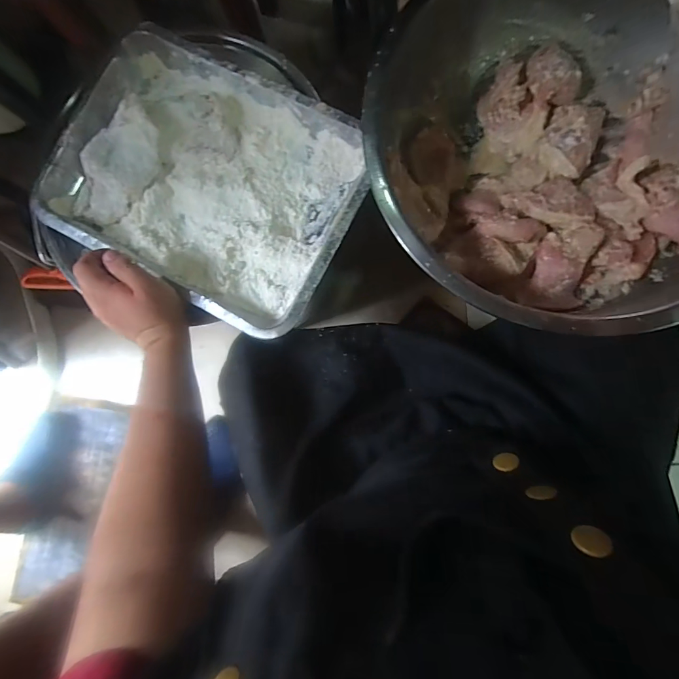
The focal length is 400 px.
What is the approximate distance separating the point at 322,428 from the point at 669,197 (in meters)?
0.45

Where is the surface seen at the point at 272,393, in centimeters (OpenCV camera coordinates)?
(-8.3, 6.7, 50.0)

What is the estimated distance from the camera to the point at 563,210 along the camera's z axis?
443mm

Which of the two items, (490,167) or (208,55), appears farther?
(490,167)

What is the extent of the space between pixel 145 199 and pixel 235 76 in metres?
0.17

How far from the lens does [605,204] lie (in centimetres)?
45.4

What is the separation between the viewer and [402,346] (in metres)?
0.49

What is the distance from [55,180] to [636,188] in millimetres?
663

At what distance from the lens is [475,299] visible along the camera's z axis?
1.244ft

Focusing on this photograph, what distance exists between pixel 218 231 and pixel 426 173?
0.26 meters

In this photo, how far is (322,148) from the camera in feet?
1.52

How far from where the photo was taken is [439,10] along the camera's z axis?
0.44 m

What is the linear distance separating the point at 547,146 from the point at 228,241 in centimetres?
39.5

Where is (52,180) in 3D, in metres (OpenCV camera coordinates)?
(-0.330, -0.183, 0.464)

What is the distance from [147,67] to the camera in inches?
19.17

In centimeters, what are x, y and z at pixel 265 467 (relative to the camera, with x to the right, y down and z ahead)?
(-8.7, 15.0, 47.5)

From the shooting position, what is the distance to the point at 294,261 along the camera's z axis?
1.495 feet

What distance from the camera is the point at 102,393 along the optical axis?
946 millimetres

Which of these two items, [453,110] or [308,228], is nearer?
[308,228]

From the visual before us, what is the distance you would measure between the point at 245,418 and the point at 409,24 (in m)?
0.47
